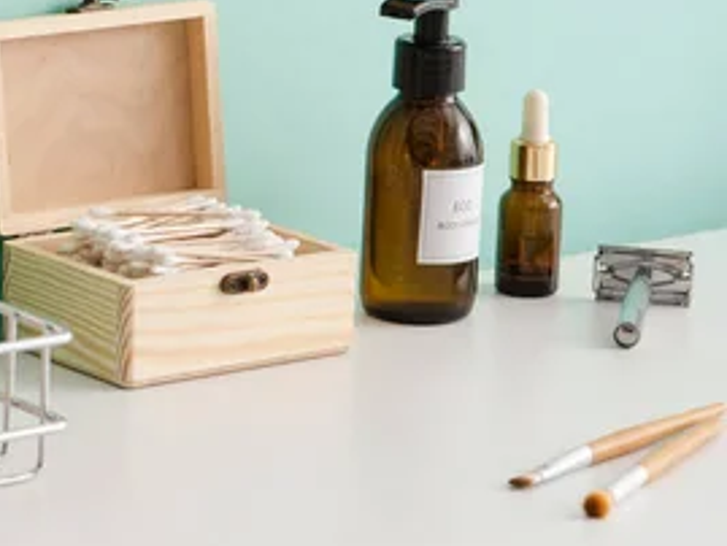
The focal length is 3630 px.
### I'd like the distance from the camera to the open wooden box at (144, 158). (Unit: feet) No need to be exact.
5 ft or so.

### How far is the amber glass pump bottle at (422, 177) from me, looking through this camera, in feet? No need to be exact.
The depth is 5 ft.

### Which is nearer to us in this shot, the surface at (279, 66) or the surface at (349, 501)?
The surface at (349, 501) is closer.

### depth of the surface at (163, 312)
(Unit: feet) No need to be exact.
About 5 ft.

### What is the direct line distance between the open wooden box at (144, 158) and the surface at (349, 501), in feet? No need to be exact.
~1 ft

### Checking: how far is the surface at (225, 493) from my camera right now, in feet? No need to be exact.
It's 4 ft away.

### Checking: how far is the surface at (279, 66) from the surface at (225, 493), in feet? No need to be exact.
It's about 1 ft.

